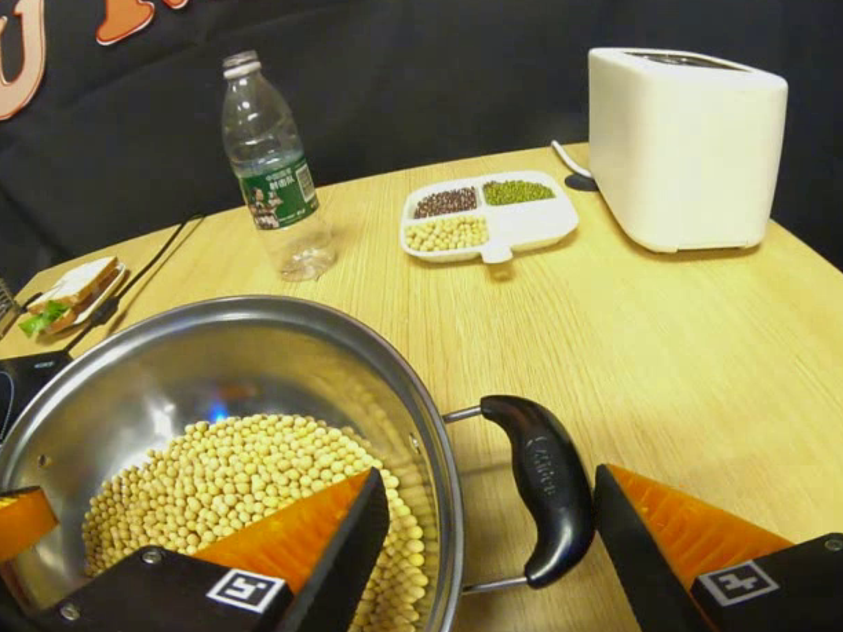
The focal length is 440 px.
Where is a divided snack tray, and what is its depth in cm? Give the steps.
Location: (526, 225)
Edge pixels: (400, 231), (573, 207)
Span in the image = √((573 − 400)² + (231 − 207)²) = 175 px
Physical span ≈ 16.1 cm
Distance from the camera = focal length × physical span / span in the image = 440 × 16.1 / 175 = 40.5 cm
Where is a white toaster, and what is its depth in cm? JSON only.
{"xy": [685, 108], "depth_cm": 24.4}
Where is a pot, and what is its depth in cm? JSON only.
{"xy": [244, 355], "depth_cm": 21.9}
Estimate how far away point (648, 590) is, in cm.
8.2
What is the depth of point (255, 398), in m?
0.226
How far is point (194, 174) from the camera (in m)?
0.585
